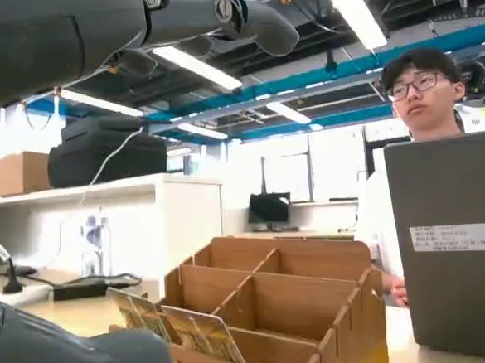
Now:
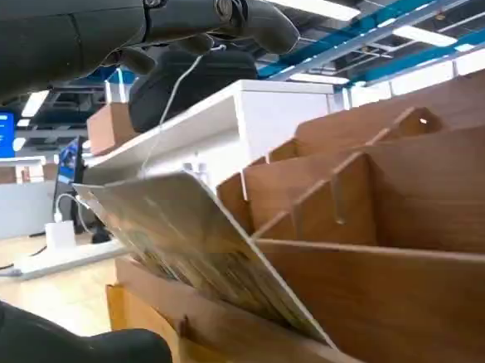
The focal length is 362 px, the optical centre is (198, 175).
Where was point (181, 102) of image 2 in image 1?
[105, 175]
